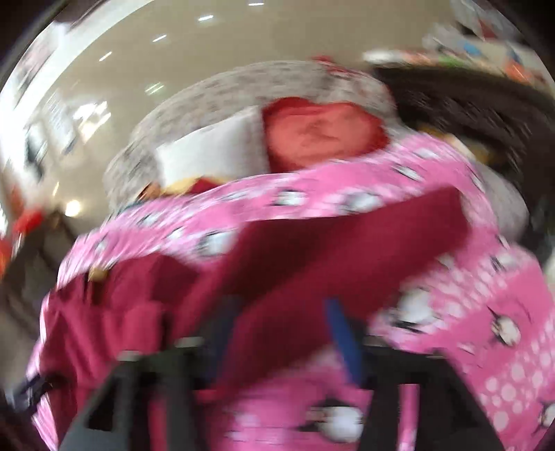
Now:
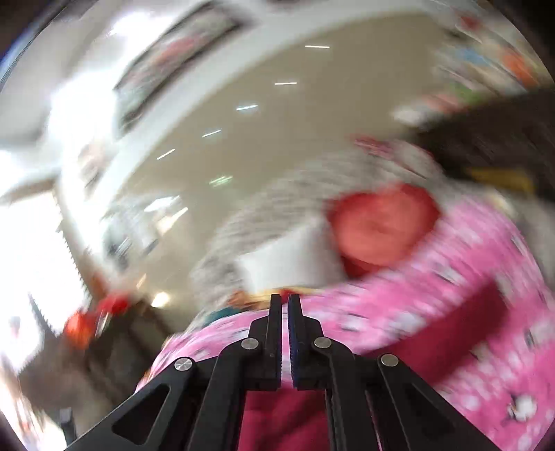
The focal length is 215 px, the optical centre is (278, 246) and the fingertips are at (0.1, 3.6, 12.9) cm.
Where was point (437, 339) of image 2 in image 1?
[397, 221]
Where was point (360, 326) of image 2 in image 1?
[300, 200]
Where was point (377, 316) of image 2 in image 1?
[326, 192]
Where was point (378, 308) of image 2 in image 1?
[326, 185]
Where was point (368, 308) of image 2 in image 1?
[314, 185]
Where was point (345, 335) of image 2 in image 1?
[280, 210]
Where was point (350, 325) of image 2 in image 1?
[287, 200]
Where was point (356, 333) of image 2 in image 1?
[293, 206]
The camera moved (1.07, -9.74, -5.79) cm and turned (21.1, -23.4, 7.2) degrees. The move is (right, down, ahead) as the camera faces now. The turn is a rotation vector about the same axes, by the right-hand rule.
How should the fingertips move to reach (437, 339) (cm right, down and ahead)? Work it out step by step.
In image 1: (397, 221)
Lens distortion: too large to triangulate
Estimated depth ≈ 20.0 cm
Right of the camera ≈ 20.3 cm
Down from the camera ≈ 11.9 cm
From the fingertips = (right, down, depth) - fingertips = (20.3, 11.9, 20.0) - (0.1, 3.6, 12.9) = (20.2, 8.3, 7.1) cm
Between the fingers? no
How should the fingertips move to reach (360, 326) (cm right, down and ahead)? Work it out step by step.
In image 1: (300, 200)
Lens distortion: too large to triangulate
Estimated depth ≈ 30.8 cm
Right of the camera ≈ 13.1 cm
Down from the camera ≈ 12.8 cm
From the fingertips = (right, down, depth) - fingertips = (13.1, 12.8, 30.8) - (0.1, 3.6, 12.9) = (13.0, 9.2, 17.9) cm
Between the fingers? no
